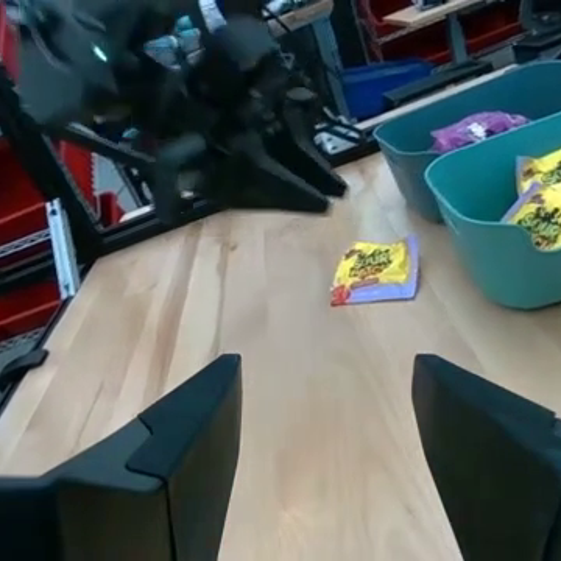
[INFO] side offset from the gripper to the yellow packet at (379, 265): right 7.7 centimetres
[INFO] jaw tips to the yellow packet at (379, 265) forward along the gripper's axis: 33.4 centimetres
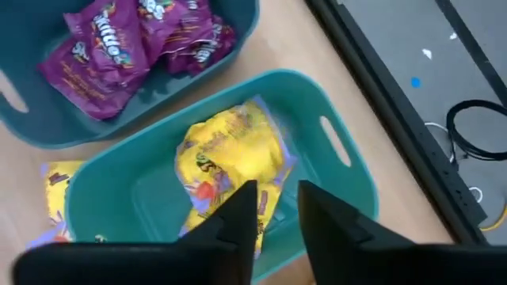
[INFO] side offset from the gripper to the purple packet at (104, 27): left 14.4 centimetres
[INFO] jaw tips to the yellow packet at (233, 153) forward along the gripper's axis: 10.7 centimetres
